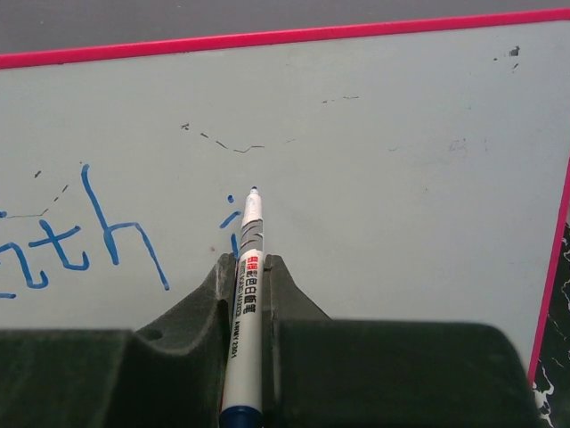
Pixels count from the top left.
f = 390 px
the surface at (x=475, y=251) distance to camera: 24.2cm.
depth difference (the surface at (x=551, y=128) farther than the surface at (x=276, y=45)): 4.2cm.
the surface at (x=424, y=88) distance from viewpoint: 20.3cm.
